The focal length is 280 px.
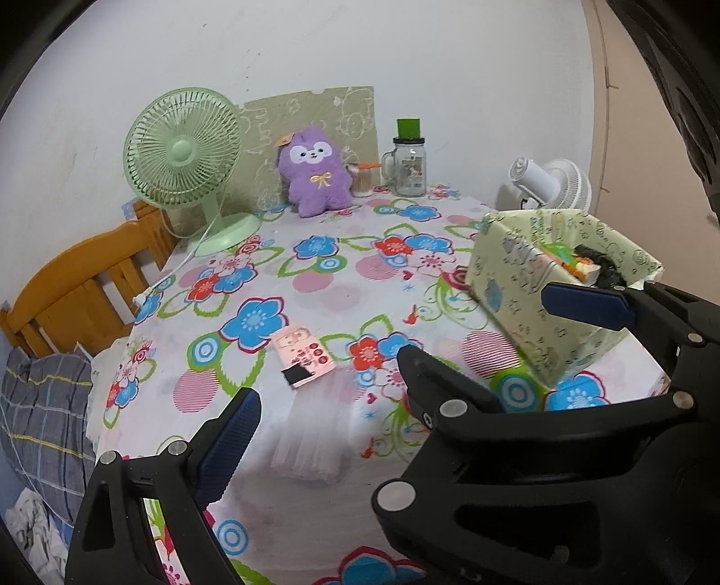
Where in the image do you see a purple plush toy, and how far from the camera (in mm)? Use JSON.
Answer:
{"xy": [314, 173], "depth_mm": 510}

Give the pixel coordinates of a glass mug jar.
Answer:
[407,164]

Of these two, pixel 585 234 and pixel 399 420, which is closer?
pixel 399 420

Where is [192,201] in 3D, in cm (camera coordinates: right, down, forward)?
(-30.0, -19.9, 39.0)

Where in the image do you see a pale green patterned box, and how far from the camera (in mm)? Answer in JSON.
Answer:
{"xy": [525, 300], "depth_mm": 211}

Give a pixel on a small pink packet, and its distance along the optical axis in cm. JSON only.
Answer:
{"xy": [304, 356], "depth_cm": 23.7}

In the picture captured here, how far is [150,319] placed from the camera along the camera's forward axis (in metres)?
0.329

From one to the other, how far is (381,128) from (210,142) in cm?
44.4

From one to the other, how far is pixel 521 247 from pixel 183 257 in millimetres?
576

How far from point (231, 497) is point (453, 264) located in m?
0.363

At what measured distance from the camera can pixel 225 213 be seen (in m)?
0.600

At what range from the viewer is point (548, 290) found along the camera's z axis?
5.14 inches

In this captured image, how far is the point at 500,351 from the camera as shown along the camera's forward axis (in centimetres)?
24.0

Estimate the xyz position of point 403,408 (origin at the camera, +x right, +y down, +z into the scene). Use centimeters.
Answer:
(3.2, 7.4, 21.0)

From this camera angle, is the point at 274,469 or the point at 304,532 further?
the point at 274,469

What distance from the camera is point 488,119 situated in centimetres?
64.2

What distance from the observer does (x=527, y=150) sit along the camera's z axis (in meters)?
0.741

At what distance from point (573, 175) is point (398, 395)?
863mm

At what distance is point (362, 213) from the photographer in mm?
534

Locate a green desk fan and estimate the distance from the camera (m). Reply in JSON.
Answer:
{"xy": [183, 152], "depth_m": 0.308}

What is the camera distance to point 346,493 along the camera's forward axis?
16.1 centimetres

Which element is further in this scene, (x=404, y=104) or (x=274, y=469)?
(x=404, y=104)
